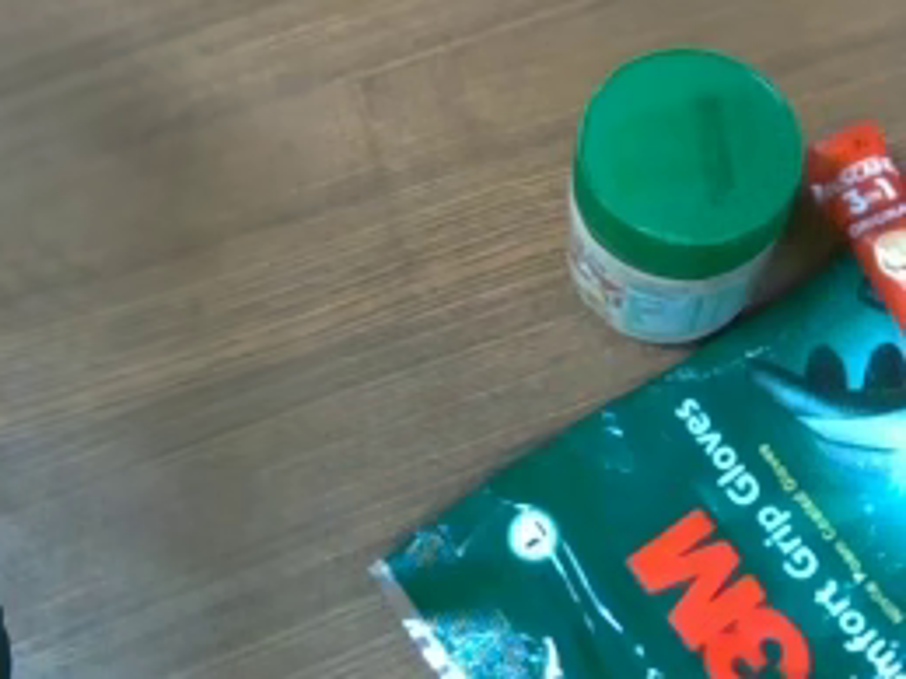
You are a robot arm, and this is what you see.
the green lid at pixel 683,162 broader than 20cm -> no
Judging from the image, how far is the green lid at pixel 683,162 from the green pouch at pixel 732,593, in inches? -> about 5.0in
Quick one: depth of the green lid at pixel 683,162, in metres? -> about 0.325m
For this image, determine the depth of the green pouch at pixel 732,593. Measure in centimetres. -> about 33.5cm
